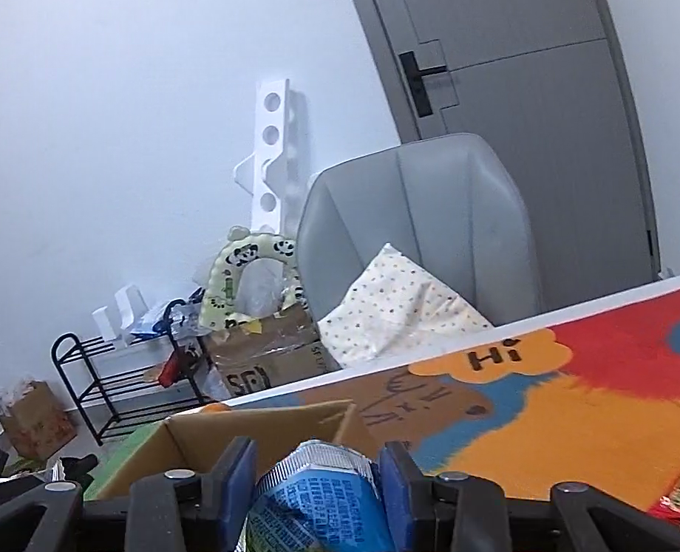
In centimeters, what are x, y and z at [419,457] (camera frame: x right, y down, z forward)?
(6.4, 14.2, 41.9)

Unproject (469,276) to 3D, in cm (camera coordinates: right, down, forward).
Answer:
(25.9, -0.2, 108.8)

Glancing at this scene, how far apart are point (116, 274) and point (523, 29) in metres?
1.854

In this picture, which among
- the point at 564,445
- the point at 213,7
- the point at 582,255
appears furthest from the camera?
the point at 582,255

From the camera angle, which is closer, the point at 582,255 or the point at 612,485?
the point at 612,485

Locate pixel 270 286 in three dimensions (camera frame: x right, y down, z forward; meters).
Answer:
(-0.231, 0.033, 1.828)

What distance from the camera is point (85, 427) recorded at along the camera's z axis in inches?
96.53

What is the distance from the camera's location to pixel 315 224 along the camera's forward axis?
1.122 metres

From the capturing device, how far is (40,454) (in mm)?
2231

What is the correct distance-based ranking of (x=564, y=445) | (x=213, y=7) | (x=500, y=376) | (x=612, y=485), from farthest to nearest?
1. (x=213, y=7)
2. (x=500, y=376)
3. (x=564, y=445)
4. (x=612, y=485)

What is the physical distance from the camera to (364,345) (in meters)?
1.047

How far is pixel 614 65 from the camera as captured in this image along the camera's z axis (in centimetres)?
173.0

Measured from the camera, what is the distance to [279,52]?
6.099 feet

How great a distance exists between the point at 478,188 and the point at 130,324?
1.577 metres

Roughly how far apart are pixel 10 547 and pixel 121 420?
2.578 m

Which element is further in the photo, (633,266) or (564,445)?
(633,266)

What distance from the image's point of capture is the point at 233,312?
1819mm

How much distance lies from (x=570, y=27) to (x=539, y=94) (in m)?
0.284

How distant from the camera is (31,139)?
6.674 ft

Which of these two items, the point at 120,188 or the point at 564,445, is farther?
the point at 120,188

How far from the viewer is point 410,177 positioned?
3.682ft

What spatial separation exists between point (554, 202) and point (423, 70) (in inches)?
26.47

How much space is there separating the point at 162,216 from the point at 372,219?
1226 millimetres
